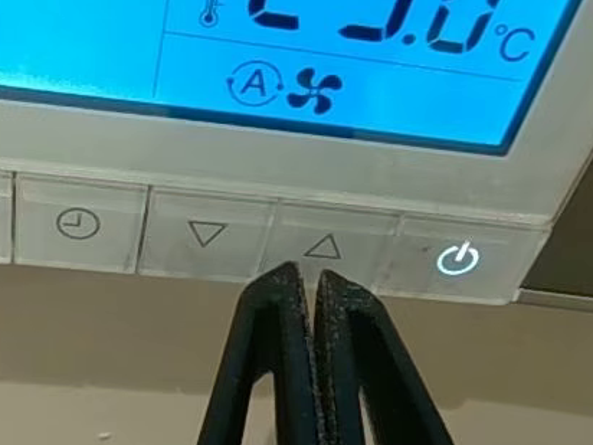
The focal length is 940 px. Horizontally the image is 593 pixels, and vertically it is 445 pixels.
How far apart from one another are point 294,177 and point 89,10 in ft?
0.104

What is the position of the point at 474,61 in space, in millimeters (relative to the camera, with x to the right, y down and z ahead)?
(20, -18, 109)

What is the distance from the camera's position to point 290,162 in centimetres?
11.4

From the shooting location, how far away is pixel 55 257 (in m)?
0.118

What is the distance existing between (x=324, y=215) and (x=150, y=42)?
0.032 meters

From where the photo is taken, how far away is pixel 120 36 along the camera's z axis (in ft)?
0.333

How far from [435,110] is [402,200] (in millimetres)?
13

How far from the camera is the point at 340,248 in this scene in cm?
12.3

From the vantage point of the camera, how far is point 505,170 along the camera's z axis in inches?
4.66

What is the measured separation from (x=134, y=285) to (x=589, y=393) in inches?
3.55

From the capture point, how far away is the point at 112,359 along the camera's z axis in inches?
6.22

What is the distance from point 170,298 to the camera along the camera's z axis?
15.0 centimetres

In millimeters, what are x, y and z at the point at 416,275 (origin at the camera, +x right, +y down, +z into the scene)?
(16, 7, 128)

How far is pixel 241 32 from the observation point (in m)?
0.103

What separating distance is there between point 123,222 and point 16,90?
0.071 ft

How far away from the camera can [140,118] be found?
108 millimetres

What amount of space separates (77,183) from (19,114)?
0.44 inches

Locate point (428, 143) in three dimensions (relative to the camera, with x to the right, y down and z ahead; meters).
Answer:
(0.016, -0.009, 0.115)
